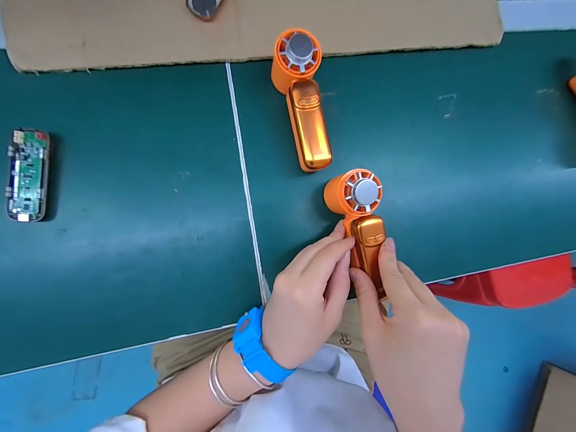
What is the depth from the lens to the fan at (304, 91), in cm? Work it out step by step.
Edges: (293, 28), (307, 172)
Real span across the view: about 14.4 cm
Span in pixels = sqrt((307 - 293)^2 + (172 - 28)^2) = 145 px
Focal length: about 240 px
Distance = focal length * real span / span in pixels = 240 * 14.4 / 145 = 23.8 cm
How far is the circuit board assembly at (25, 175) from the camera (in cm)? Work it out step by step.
Edges: (30, 129), (25, 222)
Real span across the view: about 8.4 cm
Span in pixels = sqrt((30 - 25)^2 + (222 - 129)^2) = 93 px
Distance = focal length * real span / span in pixels = 240 * 8.4 / 93 = 21.7 cm
